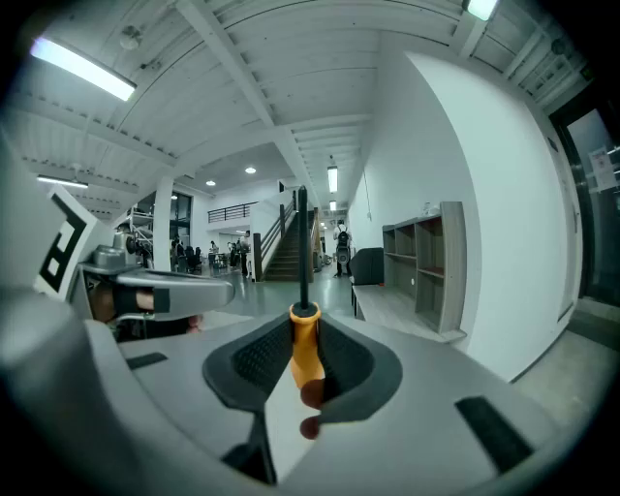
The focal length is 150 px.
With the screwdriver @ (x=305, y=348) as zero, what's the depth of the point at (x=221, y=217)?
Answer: 5.95 m
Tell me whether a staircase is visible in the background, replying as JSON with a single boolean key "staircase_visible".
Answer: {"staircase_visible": true}
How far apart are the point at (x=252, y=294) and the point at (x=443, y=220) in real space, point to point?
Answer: 2.94 m
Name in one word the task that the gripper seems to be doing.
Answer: Grasping
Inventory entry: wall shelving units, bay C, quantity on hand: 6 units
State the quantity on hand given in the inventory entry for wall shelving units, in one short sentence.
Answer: The inventory entry lists 6 units on hand.
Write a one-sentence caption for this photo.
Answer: A gripper holds an orange-handled tool upright in a large, white-walled indoor space.
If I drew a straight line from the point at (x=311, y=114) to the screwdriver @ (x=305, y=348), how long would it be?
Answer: 2.06 m
